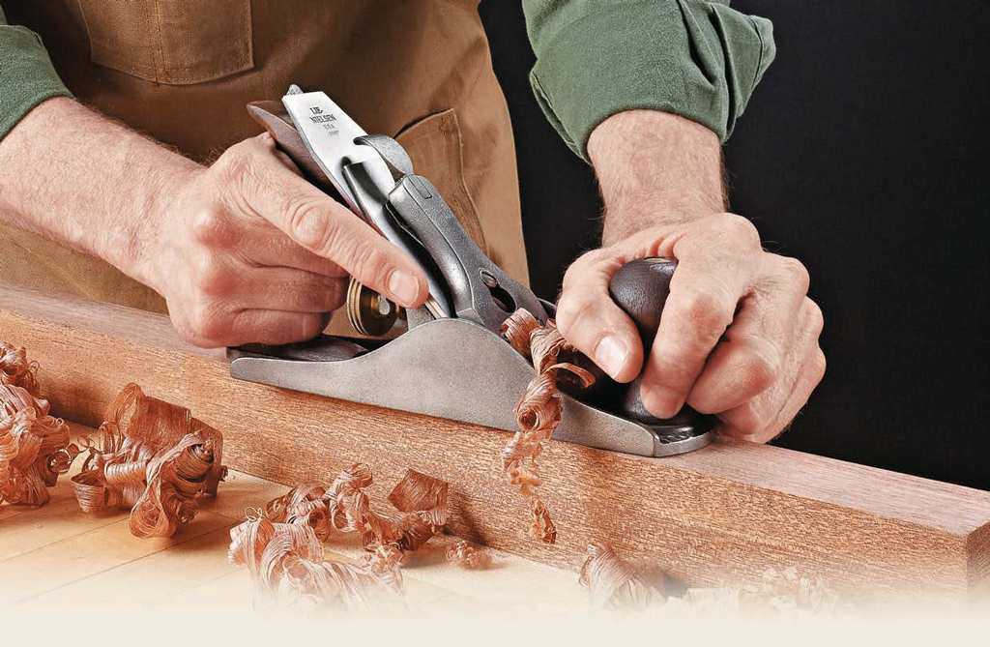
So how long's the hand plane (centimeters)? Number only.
23.5
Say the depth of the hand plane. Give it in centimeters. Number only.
66.8
